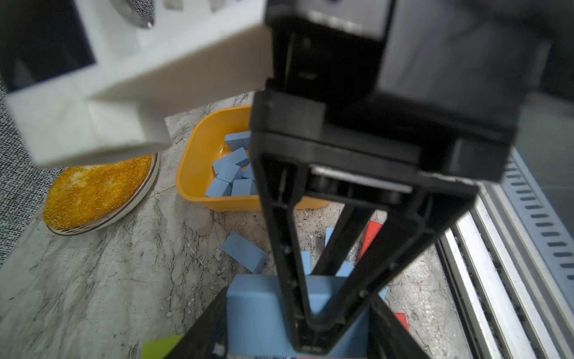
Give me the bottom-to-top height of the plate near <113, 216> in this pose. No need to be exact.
roughly 0.04 metres
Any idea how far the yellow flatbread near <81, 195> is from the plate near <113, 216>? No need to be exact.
roughly 0.06 metres
